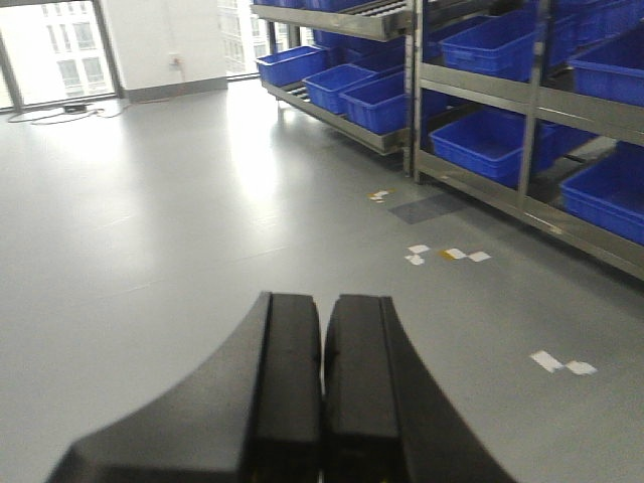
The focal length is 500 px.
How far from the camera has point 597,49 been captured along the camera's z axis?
1.518 metres

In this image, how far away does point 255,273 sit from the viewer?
6.350 ft

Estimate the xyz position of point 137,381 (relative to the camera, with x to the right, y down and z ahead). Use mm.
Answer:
(-487, 467, 1426)

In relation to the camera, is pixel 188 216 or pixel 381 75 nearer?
pixel 188 216

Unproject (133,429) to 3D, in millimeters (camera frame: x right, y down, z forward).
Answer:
(-25, 30, 71)

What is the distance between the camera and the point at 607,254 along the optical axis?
1.543 meters

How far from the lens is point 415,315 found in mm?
1608

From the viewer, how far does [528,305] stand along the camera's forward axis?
1.615 meters

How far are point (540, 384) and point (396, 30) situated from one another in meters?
1.531

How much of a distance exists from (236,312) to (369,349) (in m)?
1.657

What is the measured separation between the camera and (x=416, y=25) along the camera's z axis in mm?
2054

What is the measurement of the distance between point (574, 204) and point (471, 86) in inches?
22.76

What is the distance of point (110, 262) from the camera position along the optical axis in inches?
82.66

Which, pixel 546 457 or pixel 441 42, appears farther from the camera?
pixel 441 42

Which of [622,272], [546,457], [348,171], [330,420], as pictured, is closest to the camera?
[330,420]

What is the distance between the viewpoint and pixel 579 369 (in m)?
1.335

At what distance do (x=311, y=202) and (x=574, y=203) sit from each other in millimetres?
1122

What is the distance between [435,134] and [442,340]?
94.5 centimetres

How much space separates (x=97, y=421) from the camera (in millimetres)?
1305

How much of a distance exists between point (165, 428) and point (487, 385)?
1.388 m

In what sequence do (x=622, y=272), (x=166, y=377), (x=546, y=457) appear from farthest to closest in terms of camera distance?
(x=622, y=272)
(x=166, y=377)
(x=546, y=457)

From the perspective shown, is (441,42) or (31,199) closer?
(441,42)

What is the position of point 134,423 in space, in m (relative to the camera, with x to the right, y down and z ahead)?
(-0.026, 0.030, 0.074)
